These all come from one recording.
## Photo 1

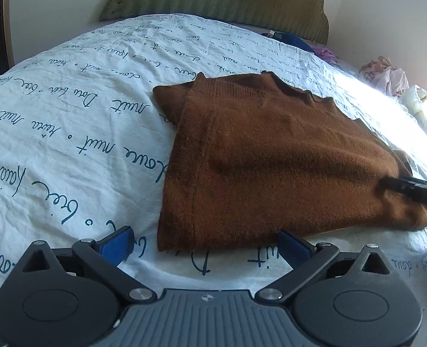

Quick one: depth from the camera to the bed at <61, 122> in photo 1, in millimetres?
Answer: around 177 millimeters
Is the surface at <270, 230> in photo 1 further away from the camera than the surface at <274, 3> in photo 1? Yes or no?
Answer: no
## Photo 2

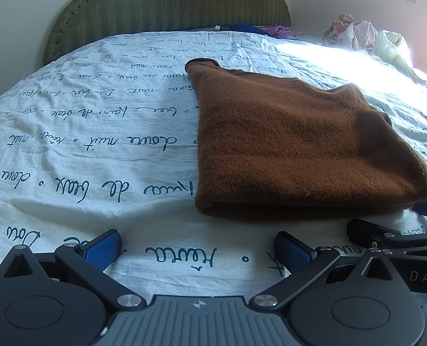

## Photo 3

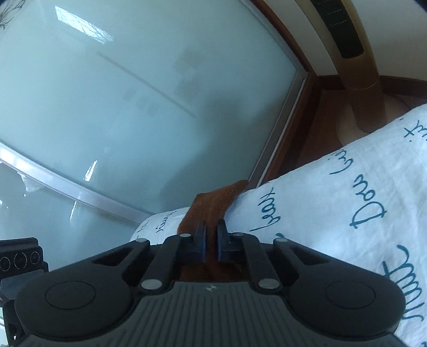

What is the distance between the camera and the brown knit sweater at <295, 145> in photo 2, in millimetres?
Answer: around 169 millimeters
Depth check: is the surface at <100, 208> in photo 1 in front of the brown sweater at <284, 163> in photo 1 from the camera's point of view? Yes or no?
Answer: yes
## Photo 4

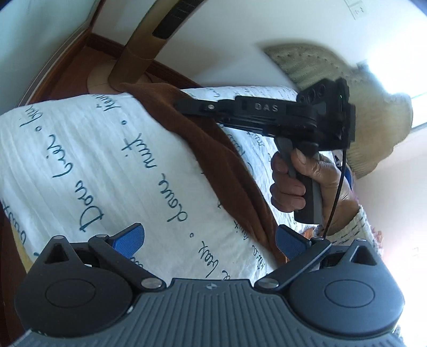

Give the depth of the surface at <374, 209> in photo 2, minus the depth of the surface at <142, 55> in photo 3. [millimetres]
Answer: -224 millimeters
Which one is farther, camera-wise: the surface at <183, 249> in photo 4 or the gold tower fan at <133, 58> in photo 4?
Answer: the gold tower fan at <133, 58> in photo 4
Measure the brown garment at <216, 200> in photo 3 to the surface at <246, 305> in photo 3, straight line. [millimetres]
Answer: around 106 millimeters
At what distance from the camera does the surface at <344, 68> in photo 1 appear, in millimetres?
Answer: around 1192 millimeters
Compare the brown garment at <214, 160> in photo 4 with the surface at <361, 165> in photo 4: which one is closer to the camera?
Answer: the brown garment at <214, 160> in photo 4
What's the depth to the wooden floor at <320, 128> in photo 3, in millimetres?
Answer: around 748 millimeters
